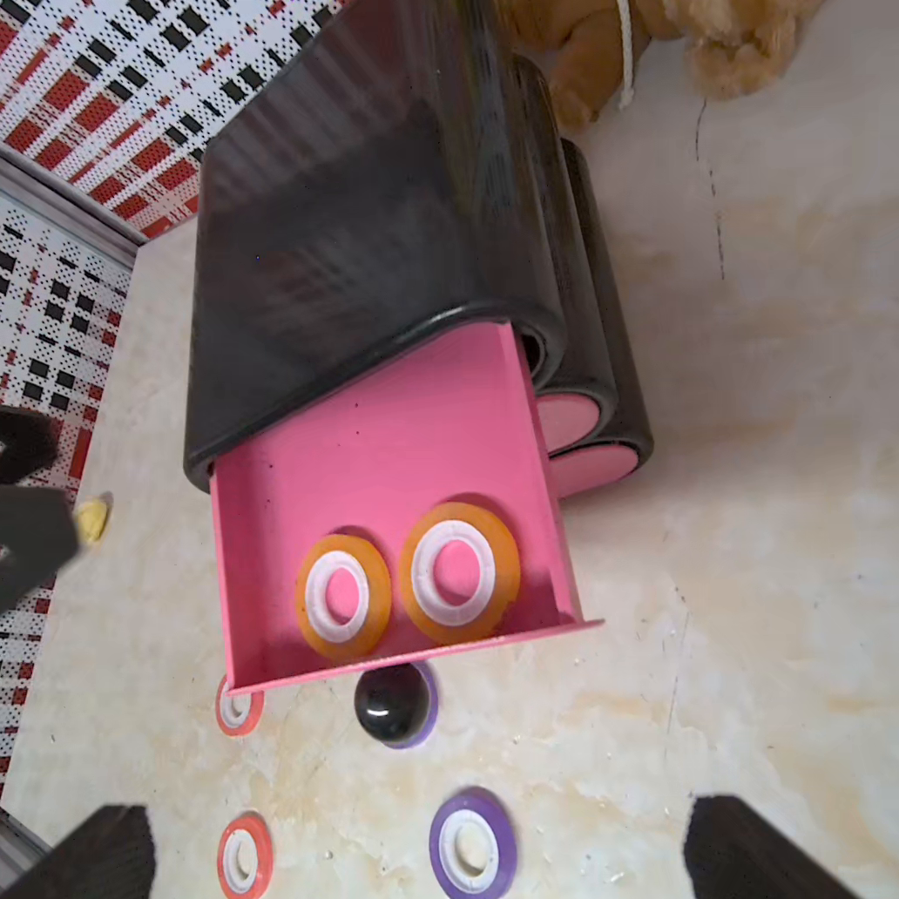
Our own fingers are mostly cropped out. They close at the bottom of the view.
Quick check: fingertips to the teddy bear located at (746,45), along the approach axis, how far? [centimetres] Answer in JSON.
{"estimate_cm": 35.6}
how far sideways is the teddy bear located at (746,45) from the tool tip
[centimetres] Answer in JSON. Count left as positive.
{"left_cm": -19.1}
